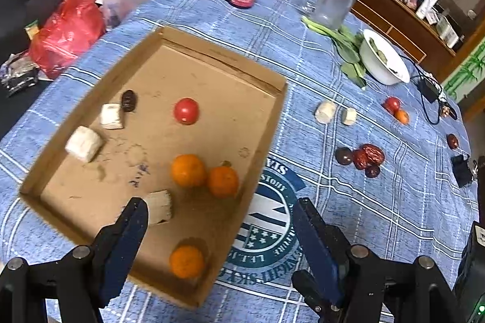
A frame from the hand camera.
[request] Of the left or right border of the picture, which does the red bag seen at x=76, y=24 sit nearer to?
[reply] Left.
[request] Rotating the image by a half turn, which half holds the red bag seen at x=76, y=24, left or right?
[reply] Right.
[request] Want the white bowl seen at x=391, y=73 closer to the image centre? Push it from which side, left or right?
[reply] Right.
